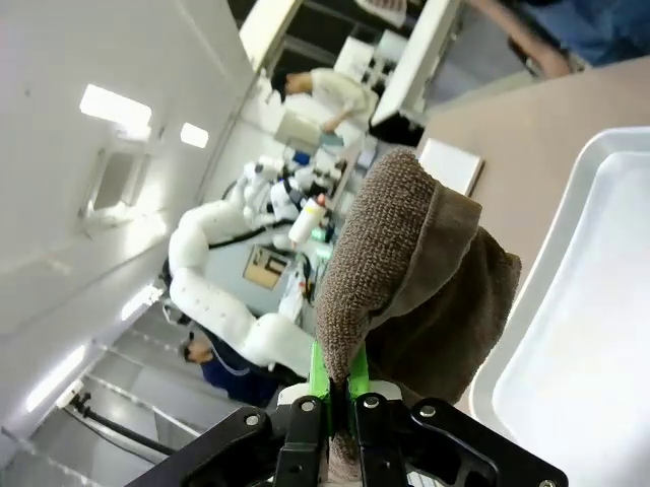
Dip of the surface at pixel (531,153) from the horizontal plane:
0 deg
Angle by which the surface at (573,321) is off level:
2 deg
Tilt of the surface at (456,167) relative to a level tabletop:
50 deg
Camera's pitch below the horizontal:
8 deg
